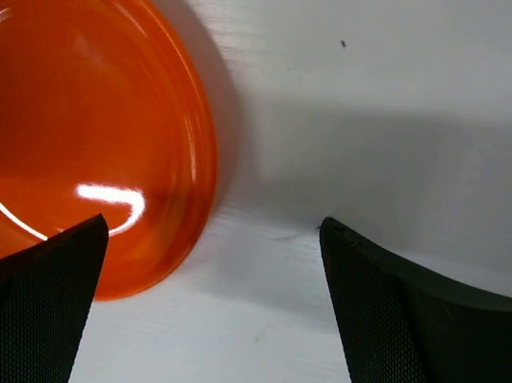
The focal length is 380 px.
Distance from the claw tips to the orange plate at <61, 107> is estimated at 0.08 m.
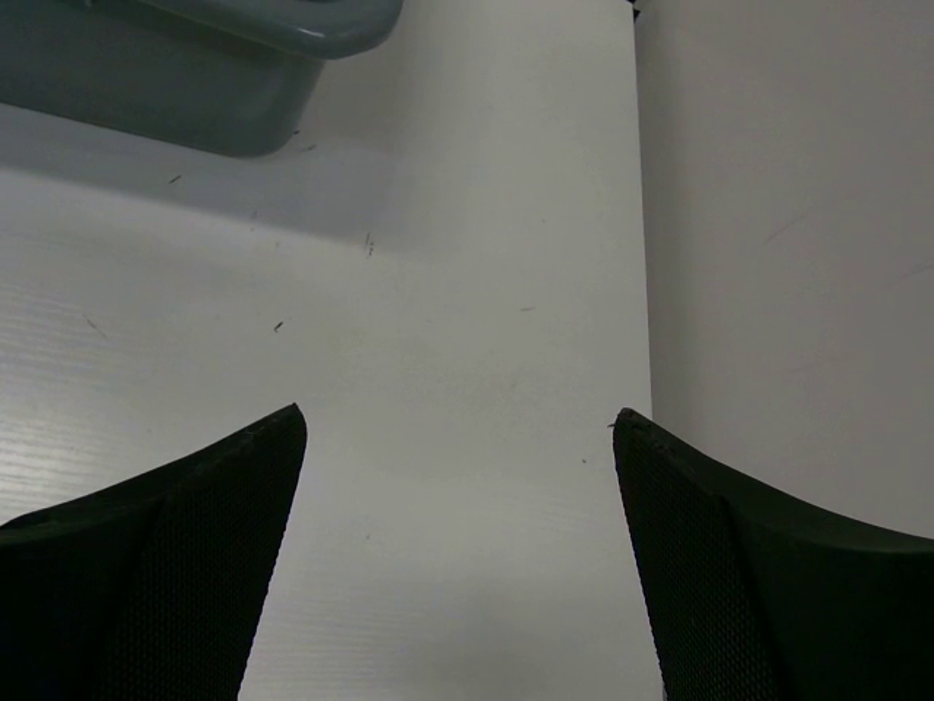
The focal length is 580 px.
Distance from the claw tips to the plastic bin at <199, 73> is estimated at 0.23 m.
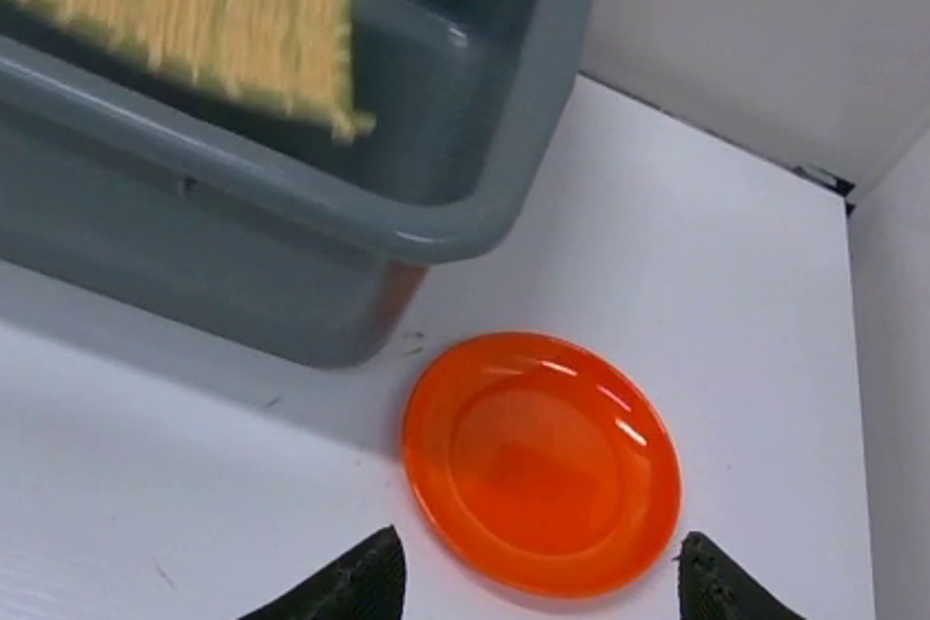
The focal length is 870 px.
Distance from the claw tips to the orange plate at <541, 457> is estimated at 0.31 m.
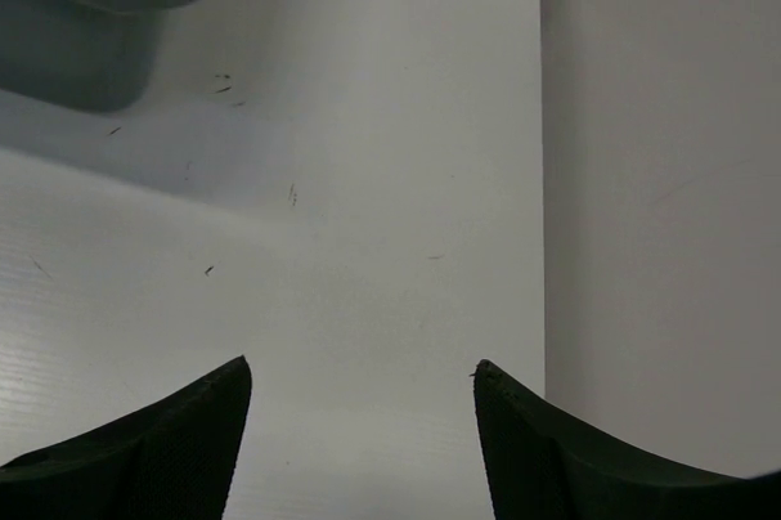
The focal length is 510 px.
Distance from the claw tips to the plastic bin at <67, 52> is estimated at 0.30 m.
